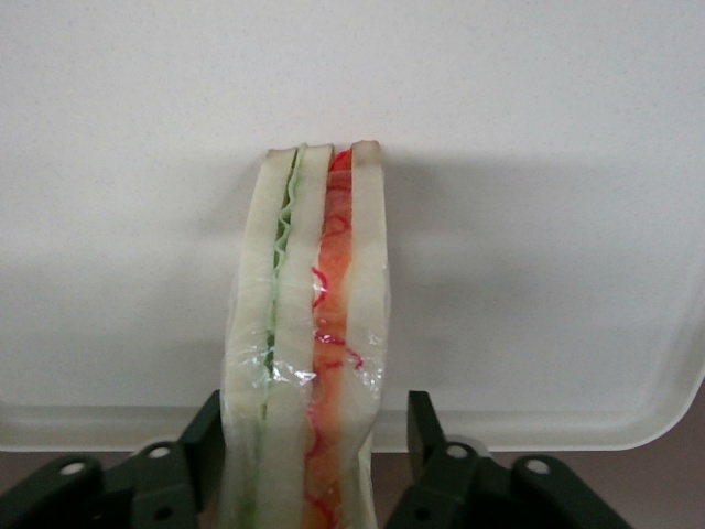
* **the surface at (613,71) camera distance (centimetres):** 17
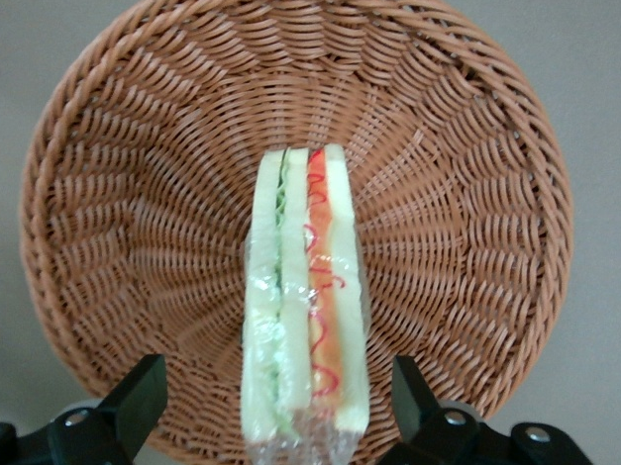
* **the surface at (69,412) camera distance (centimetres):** 11
